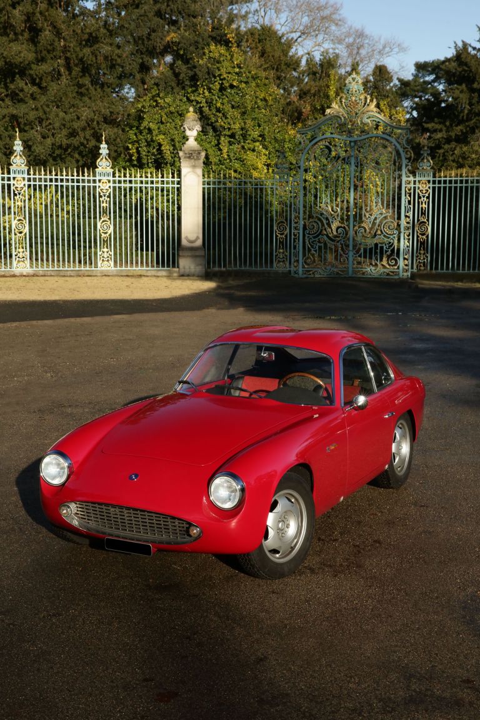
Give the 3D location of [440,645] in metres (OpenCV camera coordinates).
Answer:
(0.96, 1.36, 4.09)

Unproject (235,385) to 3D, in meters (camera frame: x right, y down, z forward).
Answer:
(-0.03, 0.18, 6.11)

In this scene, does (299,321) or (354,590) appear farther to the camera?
(299,321)

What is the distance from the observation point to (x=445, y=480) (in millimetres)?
6766

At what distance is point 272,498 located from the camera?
473cm

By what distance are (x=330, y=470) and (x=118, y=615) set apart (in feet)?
5.42

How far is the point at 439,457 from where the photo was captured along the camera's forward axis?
291 inches

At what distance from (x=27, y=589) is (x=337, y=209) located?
2263cm

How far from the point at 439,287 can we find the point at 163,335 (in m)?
11.8

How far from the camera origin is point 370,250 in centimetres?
3172

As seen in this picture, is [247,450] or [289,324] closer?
[247,450]

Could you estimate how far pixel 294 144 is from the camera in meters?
35.3

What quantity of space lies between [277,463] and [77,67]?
37684mm

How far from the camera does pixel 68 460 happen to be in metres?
5.12

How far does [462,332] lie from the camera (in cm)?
1535

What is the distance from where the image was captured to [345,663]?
154 inches

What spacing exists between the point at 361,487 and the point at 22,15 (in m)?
35.8

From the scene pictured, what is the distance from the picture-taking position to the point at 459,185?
25.4 meters

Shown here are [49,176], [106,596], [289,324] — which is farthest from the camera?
[49,176]

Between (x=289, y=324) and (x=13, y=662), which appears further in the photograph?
(x=289, y=324)

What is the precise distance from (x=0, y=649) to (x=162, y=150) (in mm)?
31822

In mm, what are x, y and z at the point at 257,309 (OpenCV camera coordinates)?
(377, -1103, 18797)

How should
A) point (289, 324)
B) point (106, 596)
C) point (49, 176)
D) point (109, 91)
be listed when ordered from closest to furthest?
point (106, 596)
point (289, 324)
point (49, 176)
point (109, 91)
